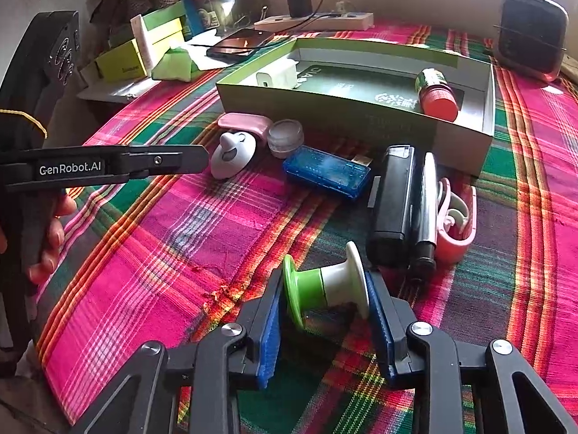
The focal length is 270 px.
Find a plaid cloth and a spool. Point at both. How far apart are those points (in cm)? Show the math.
Plaid cloth: pixel (330, 412), depth ≈ 9.1 cm
Spool: pixel (338, 284), depth ≈ 10.3 cm
Difference in the image plane ≈ 5.6 cm
Depth difference = 10.3 − 9.1 = 1.2 cm
Distance = √(difference in the image plane² + depth difference²) = √(5.6² + 1.2²) = 5.7 cm
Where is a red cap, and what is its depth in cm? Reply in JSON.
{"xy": [436, 99], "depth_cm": 18.3}
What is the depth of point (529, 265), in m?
0.12
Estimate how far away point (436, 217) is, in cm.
12.6
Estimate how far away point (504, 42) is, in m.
0.28
